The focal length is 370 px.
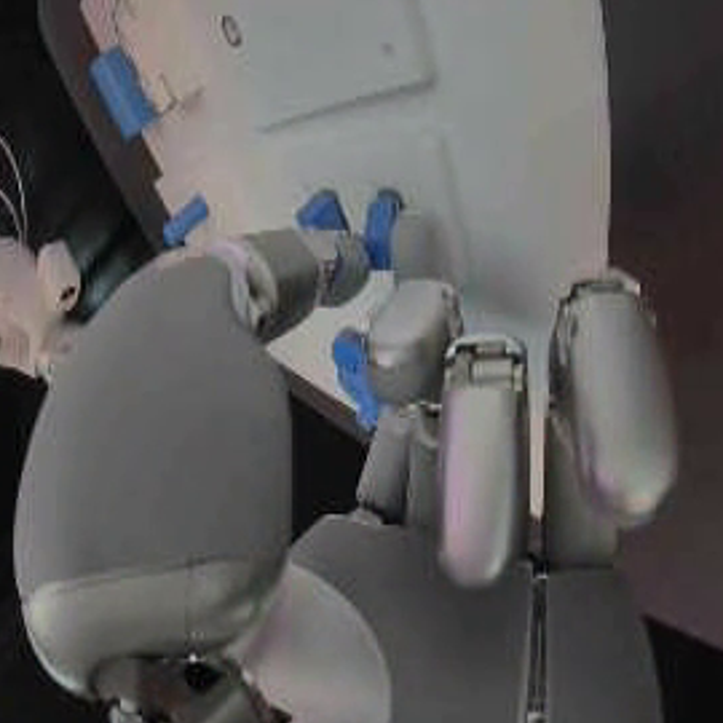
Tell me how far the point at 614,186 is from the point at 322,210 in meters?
0.113

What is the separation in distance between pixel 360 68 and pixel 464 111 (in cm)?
3.6

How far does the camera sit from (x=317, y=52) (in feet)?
0.361

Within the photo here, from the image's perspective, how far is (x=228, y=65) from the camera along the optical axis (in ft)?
0.469

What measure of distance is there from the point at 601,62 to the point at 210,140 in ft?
0.732

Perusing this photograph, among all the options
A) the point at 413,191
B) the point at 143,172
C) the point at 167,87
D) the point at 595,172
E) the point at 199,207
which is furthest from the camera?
the point at 143,172

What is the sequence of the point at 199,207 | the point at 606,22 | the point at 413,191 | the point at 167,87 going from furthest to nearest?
the point at 199,207, the point at 167,87, the point at 413,191, the point at 606,22

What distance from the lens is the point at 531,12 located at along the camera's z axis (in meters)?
0.070

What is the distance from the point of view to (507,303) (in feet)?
0.459

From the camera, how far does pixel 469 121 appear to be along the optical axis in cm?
10.2

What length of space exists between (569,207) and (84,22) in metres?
0.437

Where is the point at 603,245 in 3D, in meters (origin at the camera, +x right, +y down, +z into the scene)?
(0.076, -0.027, 0.097)

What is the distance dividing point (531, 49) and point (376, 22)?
0.046 m

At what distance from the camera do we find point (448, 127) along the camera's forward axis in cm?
10.8

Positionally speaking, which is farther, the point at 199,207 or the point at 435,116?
the point at 199,207

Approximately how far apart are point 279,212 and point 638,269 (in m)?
0.178

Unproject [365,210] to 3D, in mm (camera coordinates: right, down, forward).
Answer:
(2, -51, 149)

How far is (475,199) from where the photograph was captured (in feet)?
0.391

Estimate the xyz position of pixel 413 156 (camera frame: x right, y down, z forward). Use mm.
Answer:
(19, -56, 118)

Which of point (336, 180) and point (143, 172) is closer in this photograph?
point (336, 180)

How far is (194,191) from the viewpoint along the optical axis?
27.3 centimetres

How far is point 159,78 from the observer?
0.167 m
